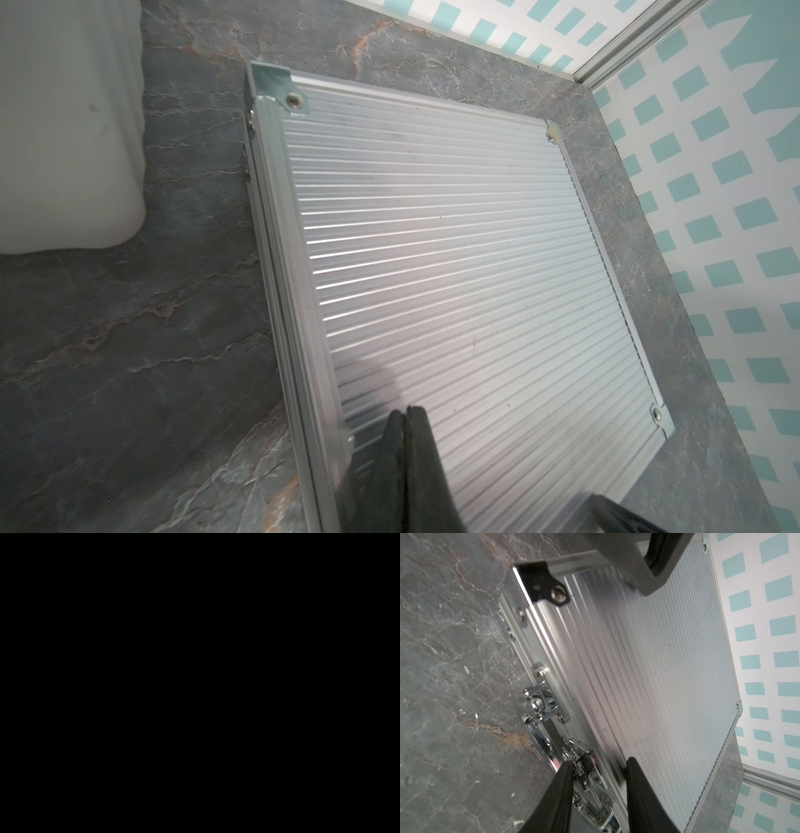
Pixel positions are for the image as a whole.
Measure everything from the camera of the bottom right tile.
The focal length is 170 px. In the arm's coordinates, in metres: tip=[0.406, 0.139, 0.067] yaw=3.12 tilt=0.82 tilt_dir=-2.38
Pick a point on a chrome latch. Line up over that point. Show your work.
Chrome latch: at (582, 762)
Going straight down, the gripper lands at: (598, 773)
Gap right in the image ~ -0.006 m
Gap up in the image ~ 0.005 m
Image right, in the arm's axes = (cos(yaw), sin(yaw)) = (cos(3.12), sin(3.12)) = (-1.000, 0.022)
Image up, in the arm's axes = (-sin(yaw), cos(yaw)) = (-0.022, -1.000)
Move = gap right * image right + gap up * image up = -0.006 * (-1.000, 0.022) + 0.005 * (-0.022, -1.000) = (0.006, -0.005) m
Target = tip + move = (0.406, 0.139) + (0.006, -0.005) = (0.412, 0.134) m
Distance to move = sqrt(0.006**2 + (-0.005)**2) = 0.008 m
Lined up before moving (within 0.02 m)? 0.008 < 0.02, so yes
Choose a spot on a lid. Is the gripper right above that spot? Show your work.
Lid: at (660, 663)
Going straight down, the gripper lands at: (598, 773)
Gap right in the image ~ 0.052 m
Gap up in the image ~ 0.064 m
Image right, in the arm's axes = (cos(yaw), sin(yaw)) = (cos(3.12), sin(3.12)) = (-1.000, 0.022)
Image up, in the arm's axes = (-sin(yaw), cos(yaw)) = (-0.022, -1.000)
Move = gap right * image right + gap up * image up = 0.052 * (-1.000, 0.022) + 0.064 * (-0.022, -1.000) = (-0.053, -0.063) m
Target = tip + move = (0.406, 0.139) + (-0.053, -0.063) = (0.353, 0.076) m
Distance to move = sqrt((-0.053)**2 + (-0.063)**2) = 0.082 m
Lined up (within 0.02 m)? 0.082 >= 0.02, so no
